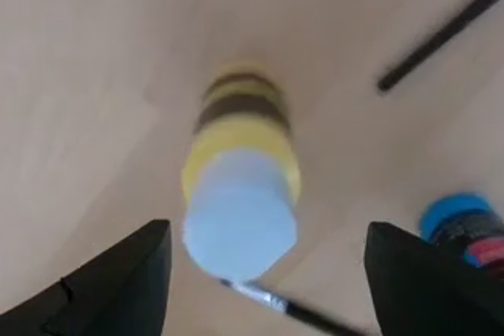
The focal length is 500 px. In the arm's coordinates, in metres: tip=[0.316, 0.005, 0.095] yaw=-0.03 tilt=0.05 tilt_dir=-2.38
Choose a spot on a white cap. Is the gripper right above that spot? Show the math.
White cap: at (240, 188)
Where the gripper would land: (266, 230)
Gap right in the image ~ -0.005 m
Gap up in the image ~ 0.010 m
Image right, in the arm's axes = (cos(yaw), sin(yaw)) = (cos(-0.03), sin(-0.03)) = (1.000, -0.030)
Image up, in the arm's axes = (-sin(yaw), cos(yaw)) = (0.030, 1.000)
Move = gap right * image right + gap up * image up = -0.005 * (1.000, -0.030) + 0.010 * (0.030, 1.000) = (-0.005, 0.010) m
Goal = tip + move = (0.316, 0.005) + (-0.005, 0.010) = (0.311, 0.015) m
Distance to move = sqrt((-0.005)**2 + 0.010**2) = 0.011 m
Lined up (within 0.02 m)? 0.011 < 0.02, so yes
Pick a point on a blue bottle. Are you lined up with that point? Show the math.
Blue bottle: at (487, 248)
Where the gripper would land: (266, 230)
Gap right in the image ~ 0.085 m
Gap up in the image ~ -0.041 m
Image right, in the arm's axes = (cos(yaw), sin(yaw)) = (cos(-0.03), sin(-0.03)) = (1.000, -0.030)
Image up, in the arm's axes = (-sin(yaw), cos(yaw)) = (0.030, 1.000)
Move = gap right * image right + gap up * image up = 0.085 * (1.000, -0.030) + (-0.041) * (0.030, 1.000) = (0.084, -0.044) m
Goal = tip + move = (0.316, 0.005) + (0.084, -0.044) = (0.400, -0.039) m
Distance to move = sqrt(0.084**2 + (-0.044)**2) = 0.095 m
Lined up (within 0.02 m)? 0.095 >= 0.02, so no
